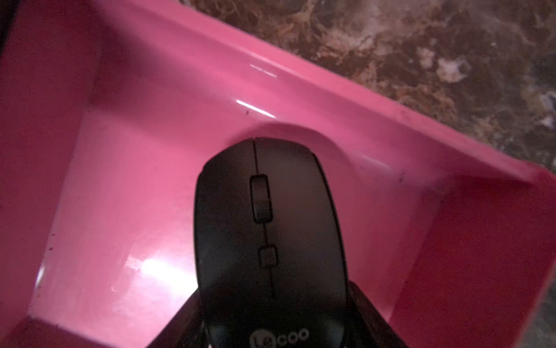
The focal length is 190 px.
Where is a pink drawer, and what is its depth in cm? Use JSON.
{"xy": [120, 186], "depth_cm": 9.6}
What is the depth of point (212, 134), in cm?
9.6
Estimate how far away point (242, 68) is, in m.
0.072
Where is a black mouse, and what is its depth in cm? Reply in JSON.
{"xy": [264, 211], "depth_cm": 7.2}
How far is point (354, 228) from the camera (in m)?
0.103
